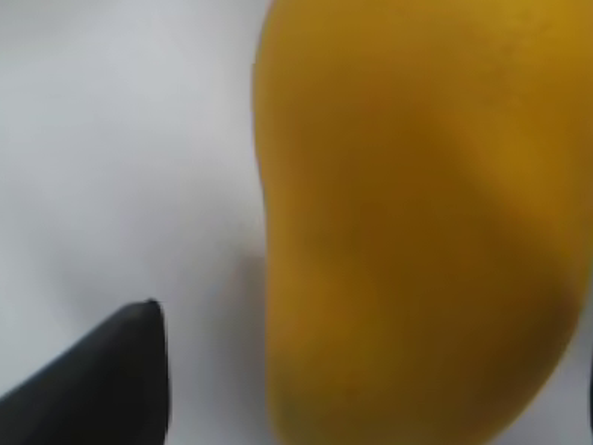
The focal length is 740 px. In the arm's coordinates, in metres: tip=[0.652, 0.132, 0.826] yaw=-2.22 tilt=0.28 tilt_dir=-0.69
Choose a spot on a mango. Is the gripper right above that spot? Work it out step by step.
Mango: pixel (437, 140)
Going straight down, the gripper lands at: (379, 377)
Gap right in the image ≈ 0.008 m
Gap up in the image ≈ 0.039 m
Image right, in the arm's axes = (cos(yaw), sin(yaw)) = (cos(-2.22), sin(-2.22)) = (-0.605, -0.797)
Image up, in the arm's axes = (-sin(yaw), cos(yaw)) = (0.797, -0.605)
Move = gap right × image right + gap up × image up = 0.008 × (-0.605, -0.797) + 0.039 × (0.797, -0.605) = (0.026, -0.030) m
New position = tip + move = (0.652, 0.132) + (0.026, -0.030) = (0.678, 0.102) m
Distance to move = √(0.026² + (-0.030)²) = 0.040 m
Lined up (within 0.02 m)? 0.040 ≥ 0.02, so no
